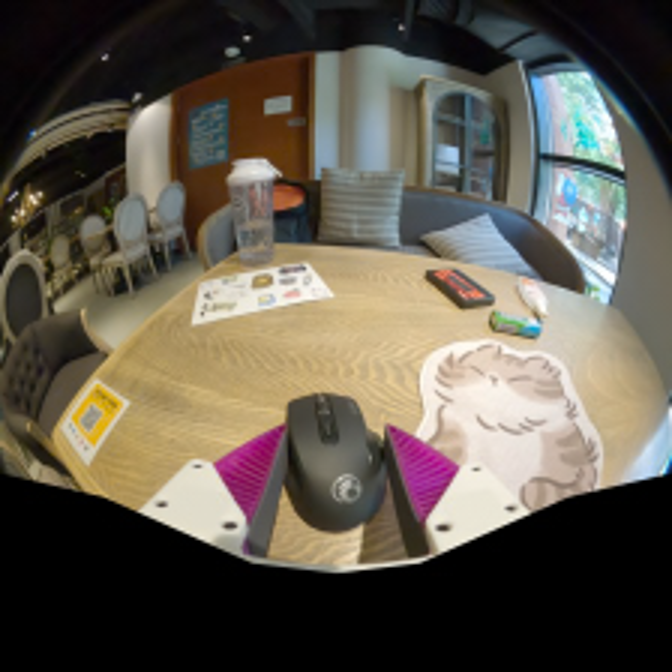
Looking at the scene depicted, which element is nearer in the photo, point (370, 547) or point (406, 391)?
point (370, 547)

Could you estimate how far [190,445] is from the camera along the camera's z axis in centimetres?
19.3

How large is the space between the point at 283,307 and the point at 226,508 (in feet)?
1.08

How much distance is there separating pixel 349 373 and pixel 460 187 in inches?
92.32

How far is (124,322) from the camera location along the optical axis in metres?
1.72

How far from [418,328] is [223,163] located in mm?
3113

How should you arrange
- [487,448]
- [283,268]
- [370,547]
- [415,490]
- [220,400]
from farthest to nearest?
[283,268], [220,400], [487,448], [370,547], [415,490]

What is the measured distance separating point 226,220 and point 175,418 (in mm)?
1164

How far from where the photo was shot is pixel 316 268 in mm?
495

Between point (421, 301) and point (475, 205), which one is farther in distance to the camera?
point (475, 205)

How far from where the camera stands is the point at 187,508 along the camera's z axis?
2.55 inches

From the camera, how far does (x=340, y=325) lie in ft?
1.12

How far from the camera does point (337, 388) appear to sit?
255 mm

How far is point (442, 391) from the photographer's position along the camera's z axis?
0.24m

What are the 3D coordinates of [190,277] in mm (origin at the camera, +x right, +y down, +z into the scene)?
(-1496, -589, 2351)

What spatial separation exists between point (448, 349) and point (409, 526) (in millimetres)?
254

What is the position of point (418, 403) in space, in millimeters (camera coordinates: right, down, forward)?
(78, 65, 237)

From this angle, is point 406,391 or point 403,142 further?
point 403,142

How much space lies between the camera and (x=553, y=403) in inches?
8.46

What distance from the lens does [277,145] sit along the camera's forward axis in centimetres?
219.1

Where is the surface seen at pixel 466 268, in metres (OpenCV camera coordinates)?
(0.290, -0.149, 0.524)

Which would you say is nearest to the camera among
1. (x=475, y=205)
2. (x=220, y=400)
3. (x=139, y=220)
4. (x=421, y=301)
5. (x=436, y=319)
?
(x=220, y=400)

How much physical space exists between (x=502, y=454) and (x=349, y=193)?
1311mm
